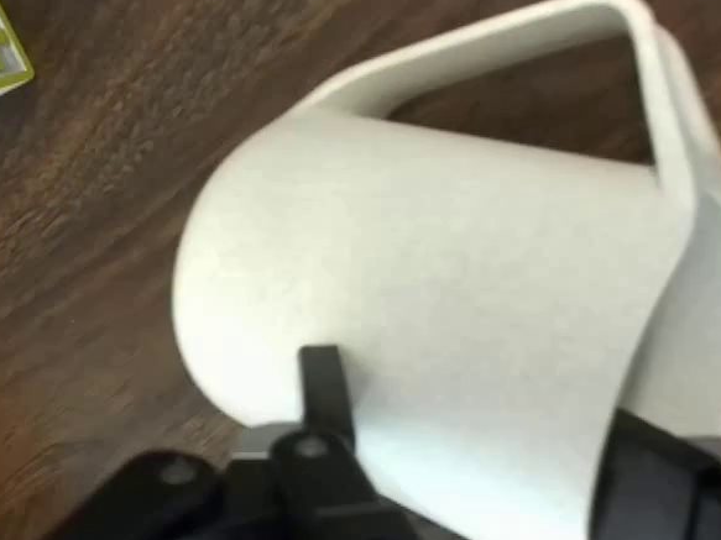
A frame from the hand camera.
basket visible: No.
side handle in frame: Yes.
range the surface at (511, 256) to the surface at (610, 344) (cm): 2.1
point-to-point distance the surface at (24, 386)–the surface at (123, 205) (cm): 8.3
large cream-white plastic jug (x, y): (447, 250)
